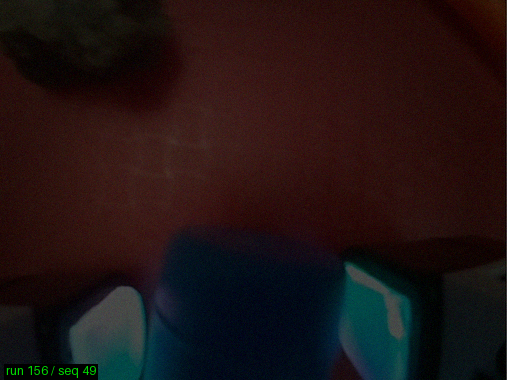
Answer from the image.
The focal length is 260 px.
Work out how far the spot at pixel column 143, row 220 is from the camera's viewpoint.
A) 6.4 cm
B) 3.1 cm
A
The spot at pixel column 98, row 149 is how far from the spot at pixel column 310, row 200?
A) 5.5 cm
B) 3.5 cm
A
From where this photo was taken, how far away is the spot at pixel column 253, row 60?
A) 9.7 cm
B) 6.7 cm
B
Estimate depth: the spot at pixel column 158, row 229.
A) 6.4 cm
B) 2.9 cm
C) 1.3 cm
A
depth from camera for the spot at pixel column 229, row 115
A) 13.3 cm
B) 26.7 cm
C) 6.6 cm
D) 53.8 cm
C
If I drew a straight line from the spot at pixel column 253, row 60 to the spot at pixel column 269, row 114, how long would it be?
1.5 cm
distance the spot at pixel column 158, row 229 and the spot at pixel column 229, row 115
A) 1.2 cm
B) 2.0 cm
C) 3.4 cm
C
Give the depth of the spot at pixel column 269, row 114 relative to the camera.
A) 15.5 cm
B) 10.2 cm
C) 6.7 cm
C
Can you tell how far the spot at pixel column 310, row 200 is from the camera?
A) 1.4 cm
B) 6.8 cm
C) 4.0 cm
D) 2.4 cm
B
